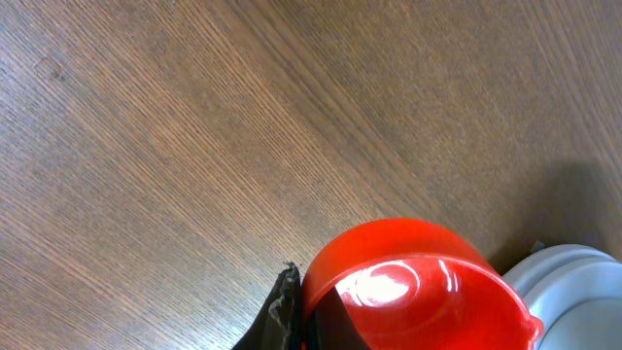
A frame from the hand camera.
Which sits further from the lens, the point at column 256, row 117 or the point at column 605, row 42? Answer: The point at column 605, row 42
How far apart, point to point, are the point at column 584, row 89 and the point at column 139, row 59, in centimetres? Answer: 32.9 cm
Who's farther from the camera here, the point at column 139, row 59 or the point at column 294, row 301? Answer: The point at column 139, row 59
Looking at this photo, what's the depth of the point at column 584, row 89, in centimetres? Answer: 25.4 cm
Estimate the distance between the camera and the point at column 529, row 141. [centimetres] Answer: 25.1 cm
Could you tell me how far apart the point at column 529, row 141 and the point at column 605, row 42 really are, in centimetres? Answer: 9.9 cm
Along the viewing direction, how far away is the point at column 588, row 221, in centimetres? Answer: 28.3 cm
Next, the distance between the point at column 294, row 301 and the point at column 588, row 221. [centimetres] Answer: 33.1 cm
